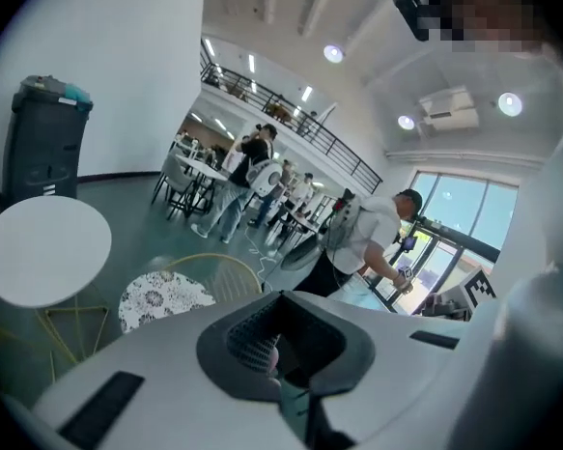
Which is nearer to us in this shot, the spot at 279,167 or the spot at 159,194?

The spot at 279,167, it seems.

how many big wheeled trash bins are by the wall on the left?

There is one.

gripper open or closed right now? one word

Open

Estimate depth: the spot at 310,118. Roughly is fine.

Its depth is about 4.4 meters.

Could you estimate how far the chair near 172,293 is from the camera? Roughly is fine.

Maybe 0.5 meters.

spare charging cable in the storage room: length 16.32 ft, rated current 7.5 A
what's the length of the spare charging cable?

16.32 ft

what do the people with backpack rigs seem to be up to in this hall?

Possibly testing or recording with handheld gear

